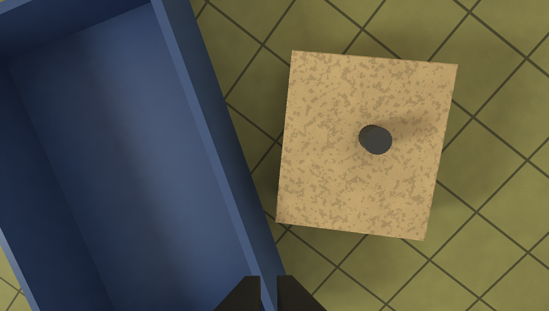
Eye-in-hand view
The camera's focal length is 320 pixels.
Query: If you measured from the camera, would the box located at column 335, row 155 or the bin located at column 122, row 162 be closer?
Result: The box, it seems.
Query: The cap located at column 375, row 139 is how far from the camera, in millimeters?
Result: About 197 mm.
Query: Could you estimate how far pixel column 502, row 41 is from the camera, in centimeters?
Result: The depth is 24.8 cm.
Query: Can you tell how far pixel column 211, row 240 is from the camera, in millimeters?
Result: It's about 296 mm away.
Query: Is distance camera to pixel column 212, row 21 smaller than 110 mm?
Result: No.
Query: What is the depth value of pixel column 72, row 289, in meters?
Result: 0.279 m or so.
